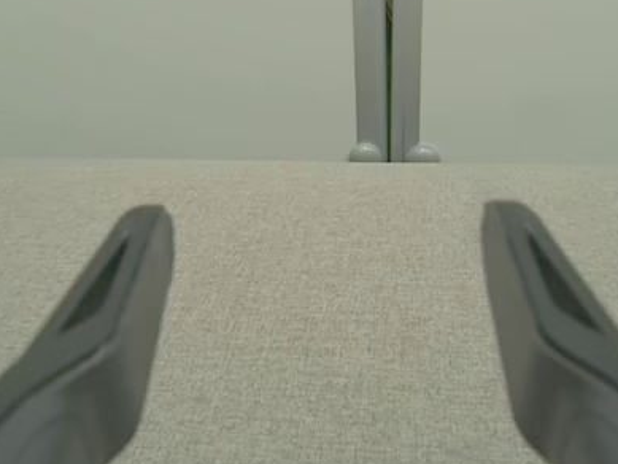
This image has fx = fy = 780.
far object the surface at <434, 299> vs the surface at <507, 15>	The surface at <507, 15>.
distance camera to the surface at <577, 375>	83 millimeters.
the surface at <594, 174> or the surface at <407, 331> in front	The surface at <407, 331>.
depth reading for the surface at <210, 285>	399 millimeters.
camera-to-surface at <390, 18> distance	842 millimeters.
